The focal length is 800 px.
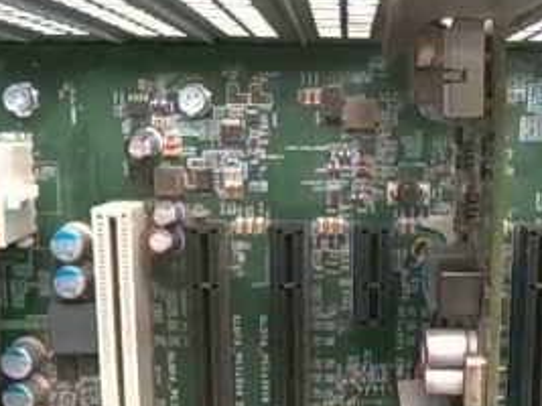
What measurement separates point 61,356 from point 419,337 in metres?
0.09

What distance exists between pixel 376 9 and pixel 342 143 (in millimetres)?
63

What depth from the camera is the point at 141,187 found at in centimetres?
20.6

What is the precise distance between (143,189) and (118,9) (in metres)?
0.07

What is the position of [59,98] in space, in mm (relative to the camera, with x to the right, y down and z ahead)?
(-51, -25, 207)

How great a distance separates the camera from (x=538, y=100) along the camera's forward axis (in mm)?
194

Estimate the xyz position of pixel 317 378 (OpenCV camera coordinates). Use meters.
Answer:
(0.012, 0.046, 0.207)

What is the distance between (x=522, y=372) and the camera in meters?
0.20

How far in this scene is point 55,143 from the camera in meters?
0.21

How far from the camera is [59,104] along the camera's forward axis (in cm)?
20.7

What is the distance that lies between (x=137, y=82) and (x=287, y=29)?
0.159 ft

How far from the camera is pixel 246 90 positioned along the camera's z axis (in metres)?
0.20

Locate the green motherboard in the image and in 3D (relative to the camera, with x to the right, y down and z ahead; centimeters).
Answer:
(283, 183), at (0.4, -0.5, 20.3)

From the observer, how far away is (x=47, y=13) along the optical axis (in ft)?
0.50

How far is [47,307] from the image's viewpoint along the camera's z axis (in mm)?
212
